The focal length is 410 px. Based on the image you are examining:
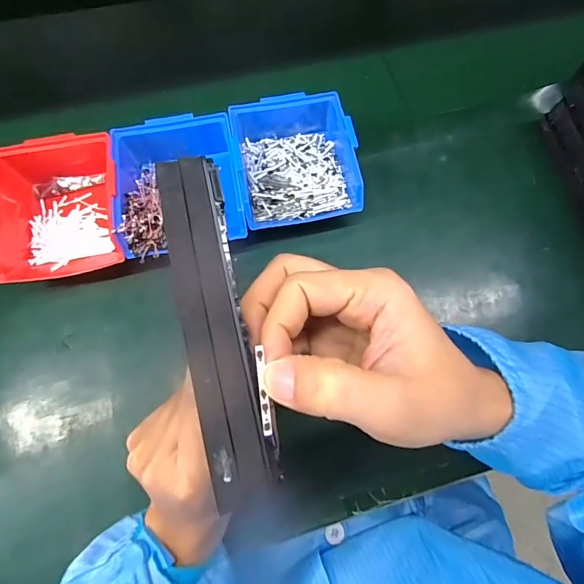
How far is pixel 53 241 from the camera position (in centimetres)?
45.1

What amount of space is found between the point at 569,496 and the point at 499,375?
15.4 cm

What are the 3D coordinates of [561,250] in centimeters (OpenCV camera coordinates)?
(30.0, -4.9, 43.4)

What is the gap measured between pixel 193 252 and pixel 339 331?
0.301 feet

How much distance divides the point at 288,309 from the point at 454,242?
12.30 inches

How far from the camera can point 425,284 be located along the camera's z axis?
17.36 inches

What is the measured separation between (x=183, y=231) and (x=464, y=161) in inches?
15.80

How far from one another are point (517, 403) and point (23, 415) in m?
0.422

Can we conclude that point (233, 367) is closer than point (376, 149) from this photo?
Yes

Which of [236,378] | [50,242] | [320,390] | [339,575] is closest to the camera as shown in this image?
[320,390]

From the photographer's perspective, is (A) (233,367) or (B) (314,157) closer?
(A) (233,367)

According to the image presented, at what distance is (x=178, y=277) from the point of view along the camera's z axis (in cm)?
18.4

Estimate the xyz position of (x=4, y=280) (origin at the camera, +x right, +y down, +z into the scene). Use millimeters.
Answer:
(-268, -16, 405)

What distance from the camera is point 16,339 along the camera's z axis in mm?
433

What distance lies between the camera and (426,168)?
46.5cm

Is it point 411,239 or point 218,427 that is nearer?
point 218,427

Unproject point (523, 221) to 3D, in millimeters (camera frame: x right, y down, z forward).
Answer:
(264, -83, 444)

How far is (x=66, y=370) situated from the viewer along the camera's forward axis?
429mm

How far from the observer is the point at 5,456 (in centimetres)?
41.1

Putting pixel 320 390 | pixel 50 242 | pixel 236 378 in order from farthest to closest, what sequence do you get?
pixel 50 242
pixel 236 378
pixel 320 390

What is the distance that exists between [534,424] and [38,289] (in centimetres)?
45.0

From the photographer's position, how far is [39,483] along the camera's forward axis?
407 millimetres

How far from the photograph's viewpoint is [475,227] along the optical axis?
1.442 ft
